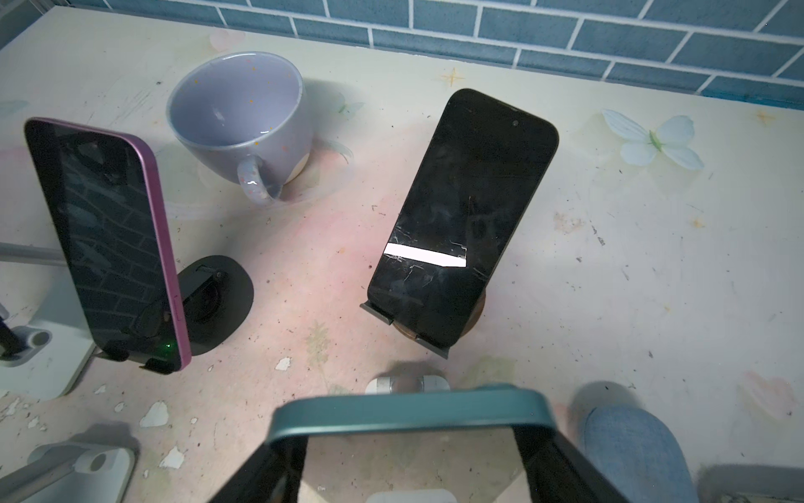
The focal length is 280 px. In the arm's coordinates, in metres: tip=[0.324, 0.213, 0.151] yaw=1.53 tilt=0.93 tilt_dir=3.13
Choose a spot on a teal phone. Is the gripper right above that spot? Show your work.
Teal phone: pixel (409, 407)
Going straight down, the gripper lands at: (405, 425)
Error right in the image ≈ 0.003 m
Error up in the image ≈ 0.005 m
Image right, in the arm's axes = (cos(yaw), sin(yaw)) = (cos(1.53), sin(1.53)) = (0.041, 0.999)
Image up, in the arm's axes = (-sin(yaw), cos(yaw)) = (-0.999, 0.041)
Move = error right * image right + error up * image up = 0.003 * (0.041, 0.999) + 0.005 * (-0.999, 0.041) = (-0.005, 0.003) m
New position = tip + move = (0.324, 0.213) + (-0.005, 0.003) = (0.319, 0.216) m
Length of the move = sqrt((-0.005)^2 + 0.003^2) = 0.006 m
Lined up (within 0.02 m)? 0.006 < 0.02, so yes
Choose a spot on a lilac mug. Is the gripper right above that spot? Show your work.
Lilac mug: pixel (237, 118)
Going straight down, the gripper lands at: (405, 425)
Error right in the image ≈ -0.172 m
Error up in the image ≈ 0.253 m
Image right, in the arm's axes = (cos(yaw), sin(yaw)) = (cos(1.53), sin(1.53)) = (0.041, 0.999)
Image up, in the arm's axes = (-sin(yaw), cos(yaw)) = (-0.999, 0.041)
Move = error right * image right + error up * image up = -0.172 * (0.041, 0.999) + 0.253 * (-0.999, 0.041) = (-0.260, -0.161) m
New position = tip + move = (0.324, 0.213) + (-0.260, -0.161) = (0.064, 0.052) m
Length of the move = sqrt((-0.260)^2 + (-0.161)^2) = 0.306 m
Lined up (within 0.02 m)? 0.306 >= 0.02, so no
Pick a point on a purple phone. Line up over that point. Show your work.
Purple phone: pixel (109, 235)
Going straight down, the gripper lands at: (405, 425)
Error right in the image ≈ -0.177 m
Error up in the image ≈ 0.093 m
Image right, in the arm's axes = (cos(yaw), sin(yaw)) = (cos(1.53), sin(1.53)) = (0.041, 0.999)
Image up, in the arm's axes = (-sin(yaw), cos(yaw)) = (-0.999, 0.041)
Move = error right * image right + error up * image up = -0.177 * (0.041, 0.999) + 0.093 * (-0.999, 0.041) = (-0.100, -0.173) m
New position = tip + move = (0.324, 0.213) + (-0.100, -0.173) = (0.224, 0.040) m
Length of the move = sqrt((-0.100)^2 + (-0.173)^2) = 0.200 m
Lined up before moving (within 0.02 m)? 0.200 >= 0.02, so no
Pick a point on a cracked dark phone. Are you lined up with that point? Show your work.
Cracked dark phone: pixel (461, 219)
Going straight down, the gripper lands at: (405, 425)
Error right in the image ≈ 0.035 m
Error up in the image ≈ 0.109 m
Image right, in the arm's axes = (cos(yaw), sin(yaw)) = (cos(1.53), sin(1.53)) = (0.041, 0.999)
Image up, in the arm's axes = (-sin(yaw), cos(yaw)) = (-0.999, 0.041)
Move = error right * image right + error up * image up = 0.035 * (0.041, 0.999) + 0.109 * (-0.999, 0.041) = (-0.107, 0.039) m
New position = tip + move = (0.324, 0.213) + (-0.107, 0.039) = (0.217, 0.252) m
Length of the move = sqrt((-0.107)^2 + 0.039^2) = 0.114 m
Lined up (within 0.02 m)? 0.114 >= 0.02, so no
